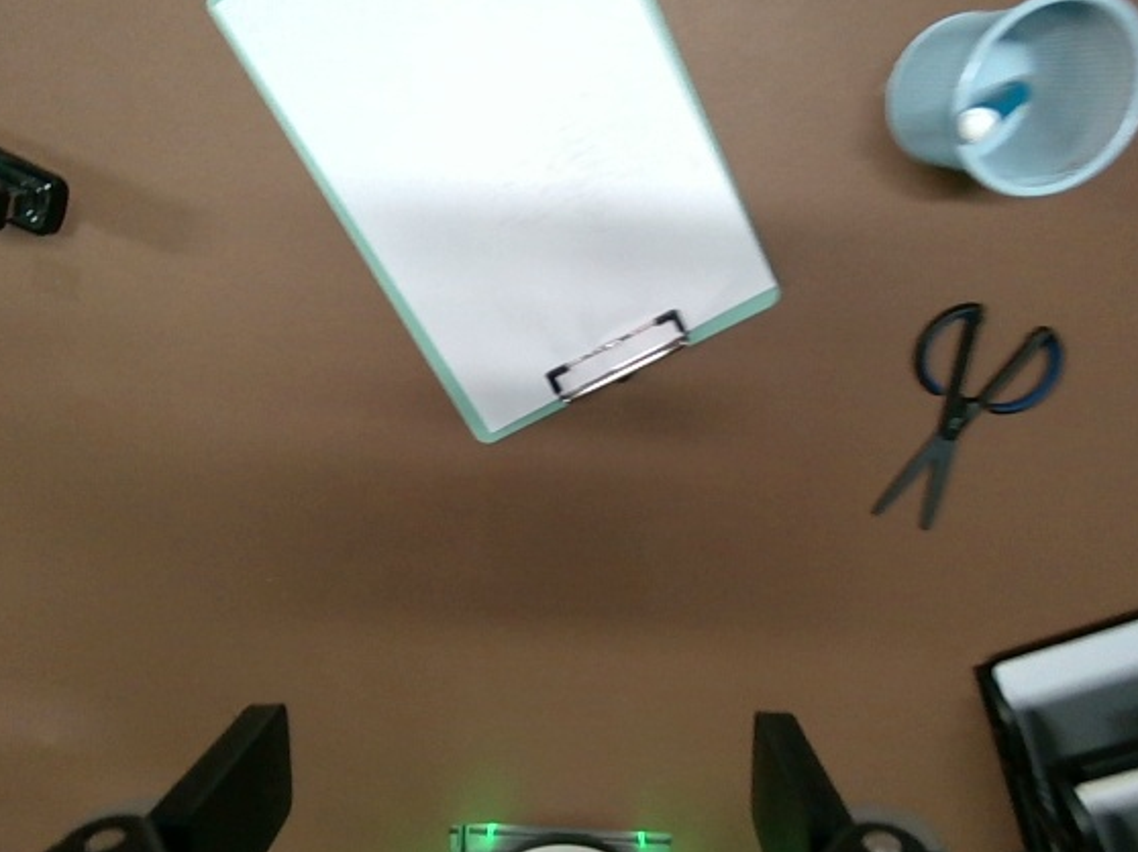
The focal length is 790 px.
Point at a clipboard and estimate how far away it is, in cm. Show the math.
Position in the image: (496, 178)
Edges: (338, 217), (678, 53)
Span in the image = sqrt((678 - 338)**2 + (217 - 53)**2) = 377 px
Real span ~ 22.4 cm
Depth = focal length * real span / span in the image = 790 * 22.4 / 377 = 46.9 cm
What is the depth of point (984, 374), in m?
0.524
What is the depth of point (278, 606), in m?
0.601
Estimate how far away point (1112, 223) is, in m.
0.485
